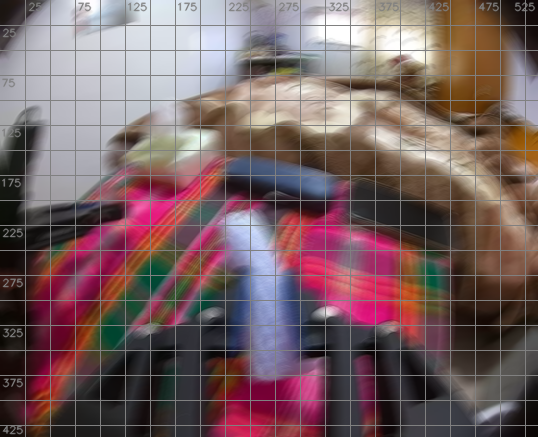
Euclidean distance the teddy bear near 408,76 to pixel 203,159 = 232.4cm
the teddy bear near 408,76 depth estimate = 129.3cm
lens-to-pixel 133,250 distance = 20.3cm
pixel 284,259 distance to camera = 18.7cm
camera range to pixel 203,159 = 28.4cm
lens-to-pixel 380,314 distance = 14.0cm
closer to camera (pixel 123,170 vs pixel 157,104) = pixel 123,170
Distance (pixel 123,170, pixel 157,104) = 122.6cm
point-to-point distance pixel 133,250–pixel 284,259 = 16.9cm
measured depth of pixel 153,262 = 19.1cm
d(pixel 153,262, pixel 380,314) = 22.0cm
